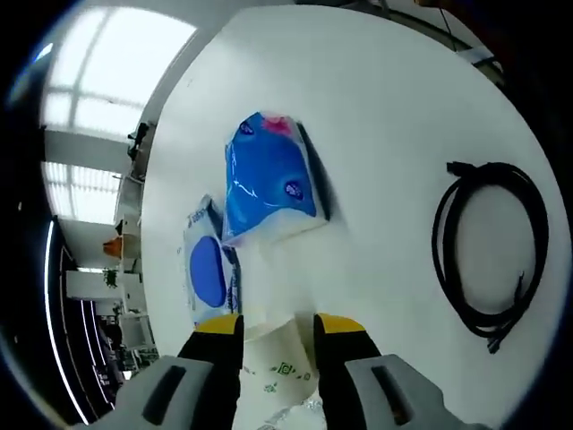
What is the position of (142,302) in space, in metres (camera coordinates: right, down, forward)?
(-2.266, 1.206, 2.249)

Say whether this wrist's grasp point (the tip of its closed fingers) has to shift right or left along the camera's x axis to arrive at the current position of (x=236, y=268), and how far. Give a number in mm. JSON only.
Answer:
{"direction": "left", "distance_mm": 61}

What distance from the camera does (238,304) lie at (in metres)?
0.244

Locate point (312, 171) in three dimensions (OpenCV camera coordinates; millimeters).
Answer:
(31, -59, 193)

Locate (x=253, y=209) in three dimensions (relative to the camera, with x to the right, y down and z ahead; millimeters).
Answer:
(-24, -15, 151)

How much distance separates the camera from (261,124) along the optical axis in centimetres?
17.8

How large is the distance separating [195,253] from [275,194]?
8.40 inches

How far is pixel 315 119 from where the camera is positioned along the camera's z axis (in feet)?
0.647

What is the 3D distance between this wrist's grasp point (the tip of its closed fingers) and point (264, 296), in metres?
0.100

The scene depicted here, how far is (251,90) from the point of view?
295 millimetres

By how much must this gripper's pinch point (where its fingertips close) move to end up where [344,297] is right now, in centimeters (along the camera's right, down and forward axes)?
(5.8, 1.4, 3.4)

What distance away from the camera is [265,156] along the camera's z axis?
161 mm

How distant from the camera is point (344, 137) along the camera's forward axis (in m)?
0.173

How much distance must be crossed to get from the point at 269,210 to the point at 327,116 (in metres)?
0.136

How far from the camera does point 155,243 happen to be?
1.841 feet

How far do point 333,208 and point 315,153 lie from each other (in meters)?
0.066

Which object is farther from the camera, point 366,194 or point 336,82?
point 336,82

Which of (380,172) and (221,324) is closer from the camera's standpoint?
(221,324)

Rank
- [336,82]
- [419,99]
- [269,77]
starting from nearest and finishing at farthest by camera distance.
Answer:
1. [419,99]
2. [336,82]
3. [269,77]

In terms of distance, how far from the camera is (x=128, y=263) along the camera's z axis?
7.767 feet

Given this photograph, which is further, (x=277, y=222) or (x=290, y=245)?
(x=290, y=245)

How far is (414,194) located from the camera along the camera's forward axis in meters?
0.128

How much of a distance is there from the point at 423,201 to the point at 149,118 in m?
3.136

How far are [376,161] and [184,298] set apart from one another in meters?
0.434

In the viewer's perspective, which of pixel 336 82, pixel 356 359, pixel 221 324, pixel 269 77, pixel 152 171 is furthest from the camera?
pixel 152 171

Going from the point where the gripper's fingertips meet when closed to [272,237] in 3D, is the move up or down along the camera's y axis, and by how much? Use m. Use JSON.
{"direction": "up", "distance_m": 0.040}
